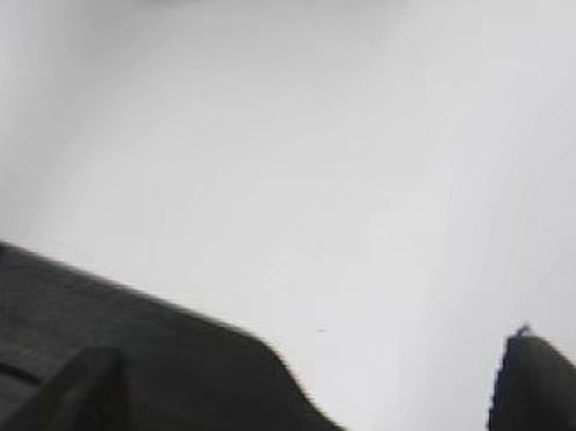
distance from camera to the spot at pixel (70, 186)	43 centimetres
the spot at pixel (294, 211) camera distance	41 centimetres
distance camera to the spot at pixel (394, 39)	43 centimetres
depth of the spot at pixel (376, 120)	41 centimetres
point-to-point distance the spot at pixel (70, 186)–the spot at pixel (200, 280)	9 centimetres
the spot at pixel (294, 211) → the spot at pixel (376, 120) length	6 centimetres
